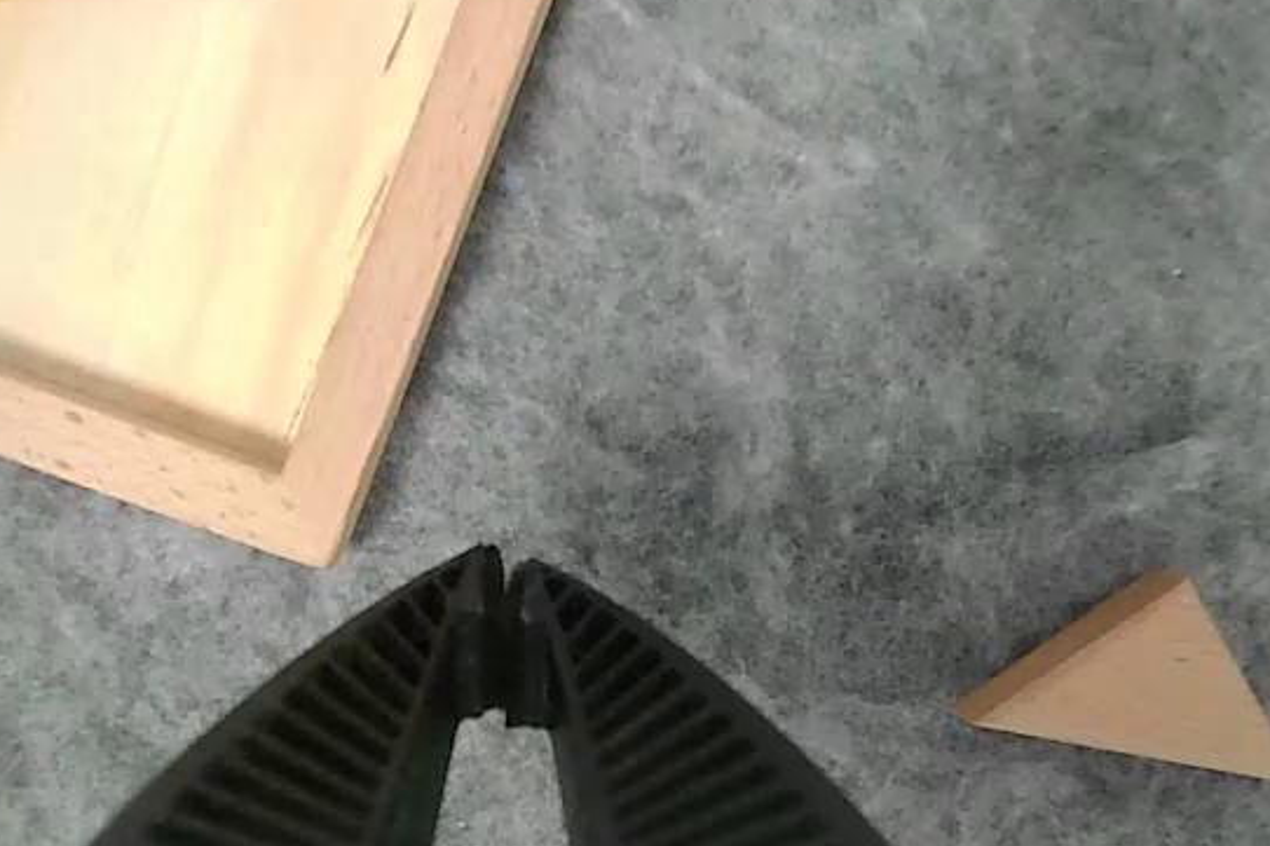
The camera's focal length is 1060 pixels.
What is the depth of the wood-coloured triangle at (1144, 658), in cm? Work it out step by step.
Physical size ≈ 2.4 cm
Opposite edges: (1127, 753), (1161, 573)
Apparent size = √((1161 − 1127)² + (753 − 573)²) = 183 px
Distance from the camera = focal length × physical size / apparent size = 1060 × 2.4 / 183 = 13.9 cm
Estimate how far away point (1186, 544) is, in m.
0.146
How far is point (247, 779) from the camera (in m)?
0.090
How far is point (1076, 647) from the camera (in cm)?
14.0
